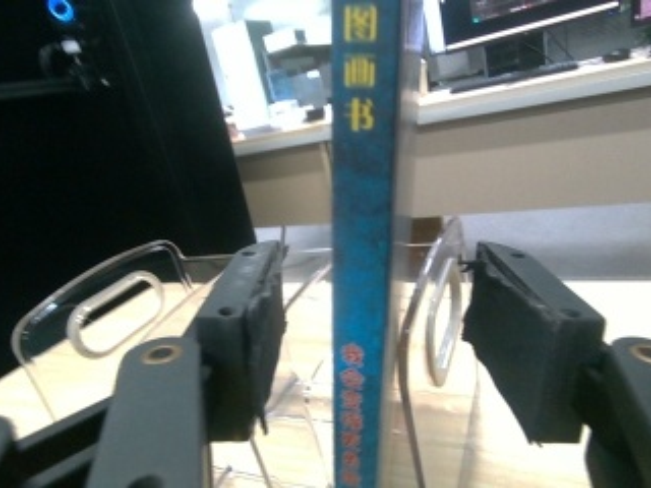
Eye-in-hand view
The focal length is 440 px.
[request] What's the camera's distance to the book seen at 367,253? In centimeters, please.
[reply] Around 5.2 centimeters.
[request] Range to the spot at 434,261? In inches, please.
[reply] Somewhere near 7.8 inches.
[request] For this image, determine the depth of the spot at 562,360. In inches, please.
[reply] About 2.8 inches.
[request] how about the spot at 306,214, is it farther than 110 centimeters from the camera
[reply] yep
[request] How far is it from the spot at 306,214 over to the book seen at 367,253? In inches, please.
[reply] approx 72.5 inches
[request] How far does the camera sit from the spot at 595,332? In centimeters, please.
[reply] Its depth is about 7.0 centimeters.
